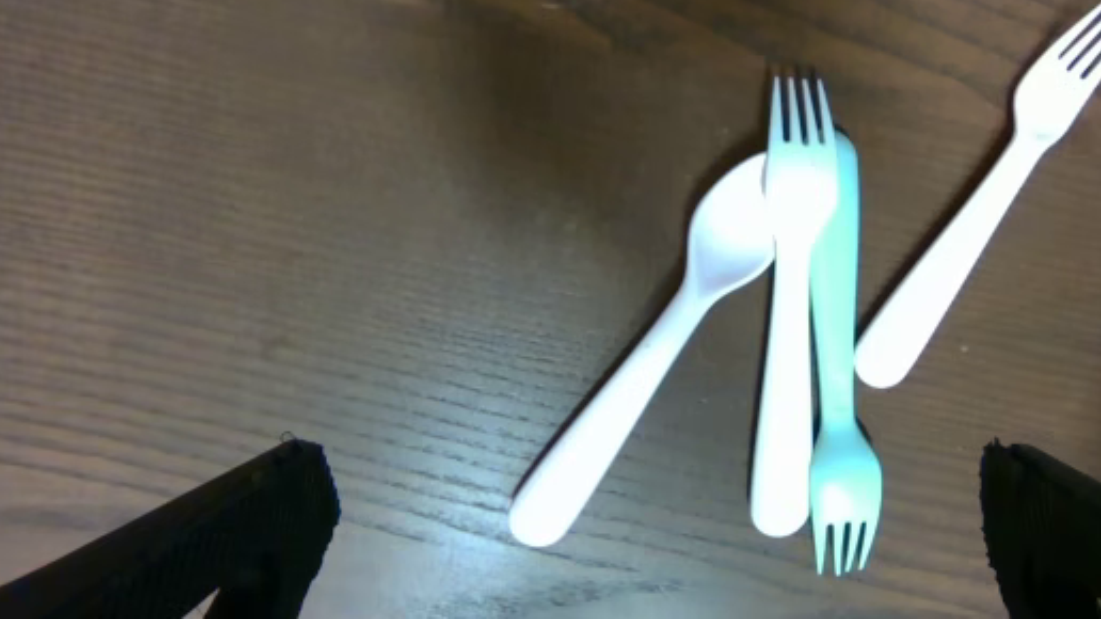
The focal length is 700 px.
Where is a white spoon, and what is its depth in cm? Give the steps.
Pixel: (732, 231)
Opposite edges: (538, 544), (763, 189)
Apparent size = sqrt((763 - 538)^2 + (544 - 189)^2) = 420 px
True size ≈ 14.4 cm
Depth = focal length * true size / apparent size = 700 * 14.4 / 420 = 24.0 cm
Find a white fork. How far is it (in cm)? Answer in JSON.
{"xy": [1059, 84], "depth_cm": 25.3}
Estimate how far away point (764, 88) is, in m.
0.246
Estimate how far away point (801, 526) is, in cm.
24.6
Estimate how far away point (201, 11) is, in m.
0.227
